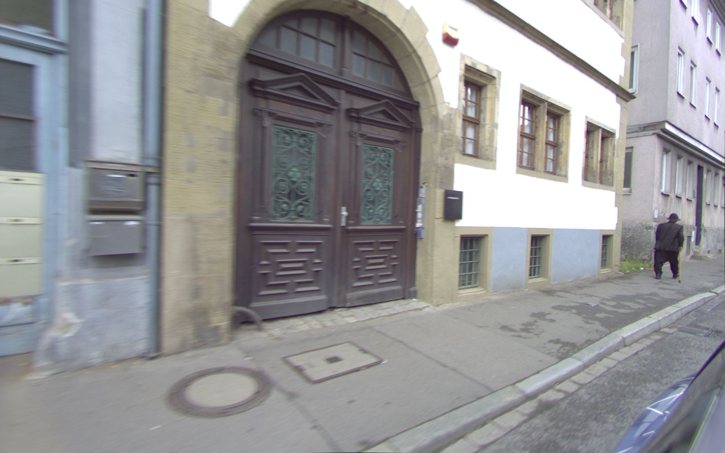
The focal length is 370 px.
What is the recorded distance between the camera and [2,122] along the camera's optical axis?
2.90m

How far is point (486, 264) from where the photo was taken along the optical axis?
6340 millimetres

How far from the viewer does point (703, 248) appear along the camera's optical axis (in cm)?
1494

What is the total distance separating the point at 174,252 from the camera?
10.8 ft

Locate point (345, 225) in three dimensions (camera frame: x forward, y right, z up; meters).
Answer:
(4.87, -0.16, -0.05)

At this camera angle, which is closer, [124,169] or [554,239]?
[124,169]

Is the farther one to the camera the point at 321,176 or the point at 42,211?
the point at 321,176

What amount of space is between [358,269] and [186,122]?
2722 mm

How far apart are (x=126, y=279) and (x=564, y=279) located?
798 cm

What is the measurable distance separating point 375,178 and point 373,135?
566 millimetres

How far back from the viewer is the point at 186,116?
3.34 meters

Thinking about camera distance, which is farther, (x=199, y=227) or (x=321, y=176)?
(x=321, y=176)

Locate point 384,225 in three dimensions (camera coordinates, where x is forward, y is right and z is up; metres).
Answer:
(5.23, 0.38, -0.04)

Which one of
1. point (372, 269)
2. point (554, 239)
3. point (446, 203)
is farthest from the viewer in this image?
point (554, 239)

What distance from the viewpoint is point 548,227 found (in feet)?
24.7

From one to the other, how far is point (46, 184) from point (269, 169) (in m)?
1.95

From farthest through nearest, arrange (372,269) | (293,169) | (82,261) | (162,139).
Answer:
1. (372,269)
2. (293,169)
3. (162,139)
4. (82,261)

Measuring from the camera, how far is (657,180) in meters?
11.8

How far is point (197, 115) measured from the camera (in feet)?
11.1

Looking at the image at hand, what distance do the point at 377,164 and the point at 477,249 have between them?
2371 mm

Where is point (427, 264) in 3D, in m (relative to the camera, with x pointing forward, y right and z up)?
(5.56, 1.04, -0.60)

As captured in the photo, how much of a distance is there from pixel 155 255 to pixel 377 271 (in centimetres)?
284

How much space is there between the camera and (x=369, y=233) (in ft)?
16.9
